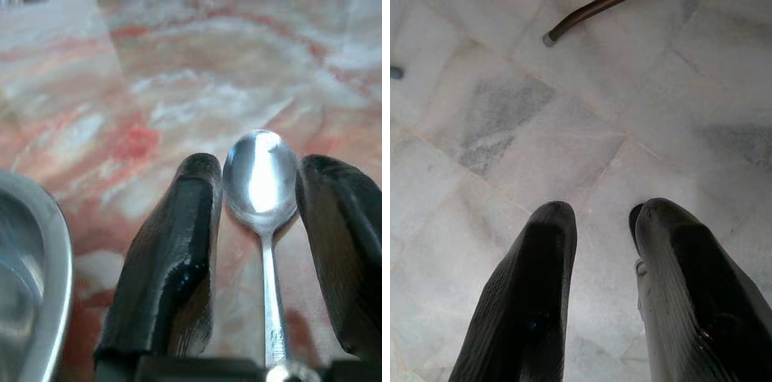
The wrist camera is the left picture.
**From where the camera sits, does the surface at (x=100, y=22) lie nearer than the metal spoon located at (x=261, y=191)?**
No

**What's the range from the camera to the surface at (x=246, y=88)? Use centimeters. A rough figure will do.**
24

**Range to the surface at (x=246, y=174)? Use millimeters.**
150

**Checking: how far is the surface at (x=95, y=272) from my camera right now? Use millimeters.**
141

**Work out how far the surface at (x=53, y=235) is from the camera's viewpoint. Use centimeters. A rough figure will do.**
10

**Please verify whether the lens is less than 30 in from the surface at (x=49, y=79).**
Yes

